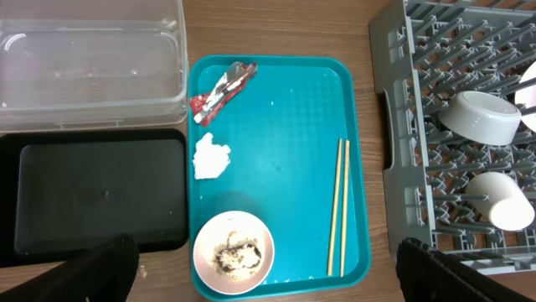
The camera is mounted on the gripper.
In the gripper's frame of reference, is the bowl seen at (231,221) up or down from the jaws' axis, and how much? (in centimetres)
21.7 cm down
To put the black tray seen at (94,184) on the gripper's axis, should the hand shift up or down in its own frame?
Down
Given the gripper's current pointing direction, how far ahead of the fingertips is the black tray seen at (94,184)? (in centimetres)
About 29.3 cm
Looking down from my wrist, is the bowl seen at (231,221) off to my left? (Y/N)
Y
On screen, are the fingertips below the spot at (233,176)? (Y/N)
Y
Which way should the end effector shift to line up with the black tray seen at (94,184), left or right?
Left
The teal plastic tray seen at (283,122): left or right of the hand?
Right
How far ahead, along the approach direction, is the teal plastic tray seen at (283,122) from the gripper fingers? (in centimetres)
About 40.1 cm
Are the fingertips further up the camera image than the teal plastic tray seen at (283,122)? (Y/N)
N
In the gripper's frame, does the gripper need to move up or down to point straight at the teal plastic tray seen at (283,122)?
Down
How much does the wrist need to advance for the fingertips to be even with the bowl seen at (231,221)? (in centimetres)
About 26.7 cm
